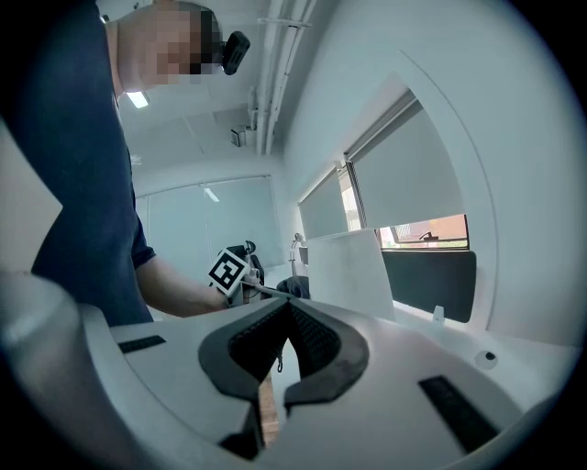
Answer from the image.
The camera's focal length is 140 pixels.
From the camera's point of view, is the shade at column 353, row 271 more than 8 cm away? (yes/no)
Yes
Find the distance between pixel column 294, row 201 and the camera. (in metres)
Approximately 2.498 m
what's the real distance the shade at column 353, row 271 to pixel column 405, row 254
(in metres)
Approximately 0.477 m
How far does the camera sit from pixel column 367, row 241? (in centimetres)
Approximately 18.1 cm
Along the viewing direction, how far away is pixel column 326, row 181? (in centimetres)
Approximately 142.8 cm
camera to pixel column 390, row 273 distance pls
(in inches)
Approximately 21.7 in
